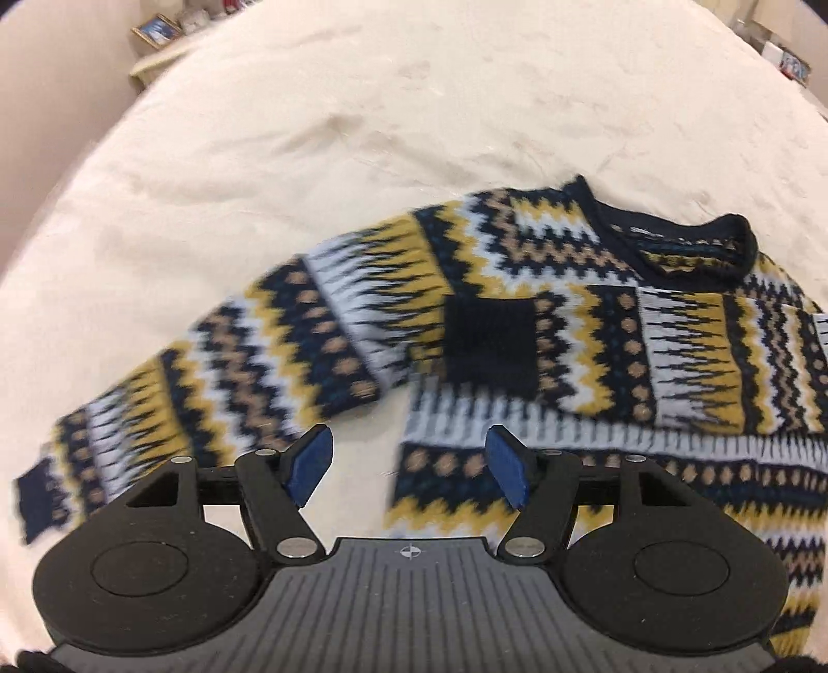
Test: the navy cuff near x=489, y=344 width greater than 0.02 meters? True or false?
true
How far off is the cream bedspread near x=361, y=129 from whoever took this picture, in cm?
It's about 34.0 centimeters away.
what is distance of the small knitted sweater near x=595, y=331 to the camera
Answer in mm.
241 millimeters, roughly.
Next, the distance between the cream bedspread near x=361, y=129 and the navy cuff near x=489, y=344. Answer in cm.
26.1 centimeters or so.
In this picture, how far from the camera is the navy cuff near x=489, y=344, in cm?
The camera is 24.2 centimeters from the navy cuff near x=489, y=344.
